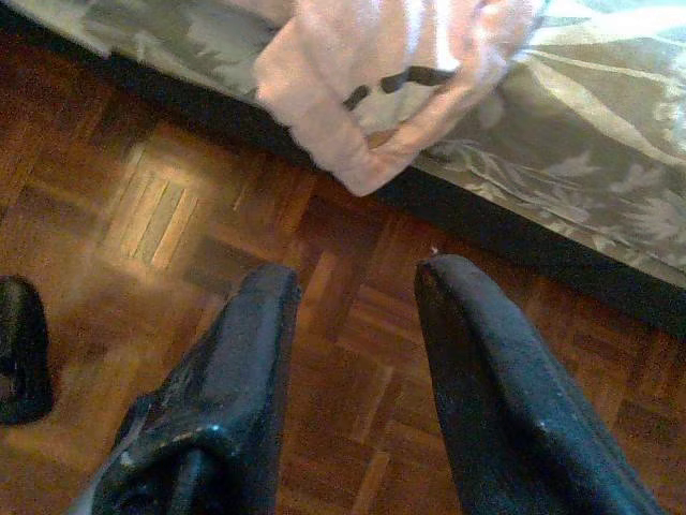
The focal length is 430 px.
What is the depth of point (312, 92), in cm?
30.6
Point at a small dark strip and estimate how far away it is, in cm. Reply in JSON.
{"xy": [358, 96], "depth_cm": 31.4}
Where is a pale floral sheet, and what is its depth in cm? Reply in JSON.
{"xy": [575, 145], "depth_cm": 37.7}
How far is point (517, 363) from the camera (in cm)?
6.1
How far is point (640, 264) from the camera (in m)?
0.545
